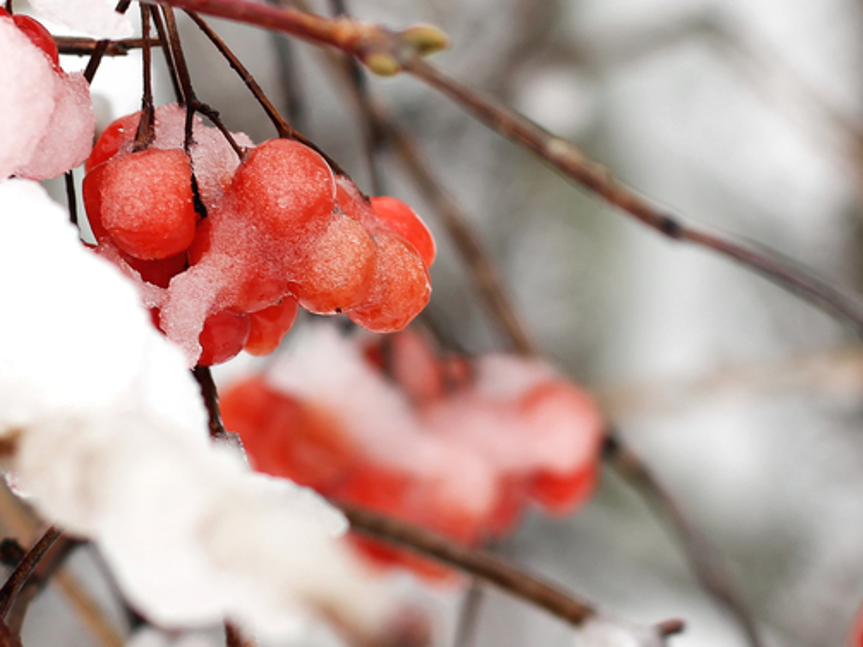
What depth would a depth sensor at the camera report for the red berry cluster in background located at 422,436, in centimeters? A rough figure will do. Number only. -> 15
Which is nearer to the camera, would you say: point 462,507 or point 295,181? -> point 295,181
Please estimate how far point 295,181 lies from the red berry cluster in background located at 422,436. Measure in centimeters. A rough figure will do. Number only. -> 6
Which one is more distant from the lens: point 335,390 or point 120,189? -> point 335,390
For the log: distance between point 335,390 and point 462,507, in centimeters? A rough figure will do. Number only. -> 2
